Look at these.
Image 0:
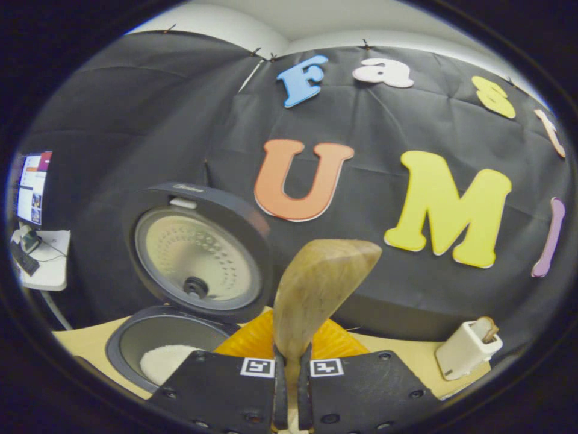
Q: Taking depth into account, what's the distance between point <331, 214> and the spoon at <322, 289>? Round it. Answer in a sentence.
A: It comes to 20 inches.
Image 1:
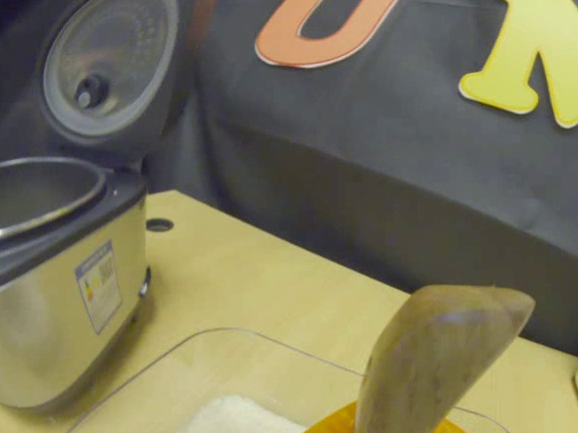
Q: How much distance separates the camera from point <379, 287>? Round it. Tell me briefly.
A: Around 19 inches.
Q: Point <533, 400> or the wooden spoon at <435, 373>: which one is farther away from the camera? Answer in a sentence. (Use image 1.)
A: It would be point <533, 400>.
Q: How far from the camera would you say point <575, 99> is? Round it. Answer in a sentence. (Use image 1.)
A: I'd estimate 12 inches.
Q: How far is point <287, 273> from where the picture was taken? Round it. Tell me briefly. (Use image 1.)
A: Roughly 19 inches.
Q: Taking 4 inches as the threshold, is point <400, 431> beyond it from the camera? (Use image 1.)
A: No.
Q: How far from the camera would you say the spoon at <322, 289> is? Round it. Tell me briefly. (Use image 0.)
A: 3 inches, roughly.
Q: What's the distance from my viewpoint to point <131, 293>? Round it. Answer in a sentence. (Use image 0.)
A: It's roughly 26 inches from the lens.
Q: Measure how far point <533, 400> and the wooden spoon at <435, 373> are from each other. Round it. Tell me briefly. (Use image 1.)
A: Roughly 14 inches in a straight line.
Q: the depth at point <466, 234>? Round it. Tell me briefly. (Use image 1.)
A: 17 inches, roughly.
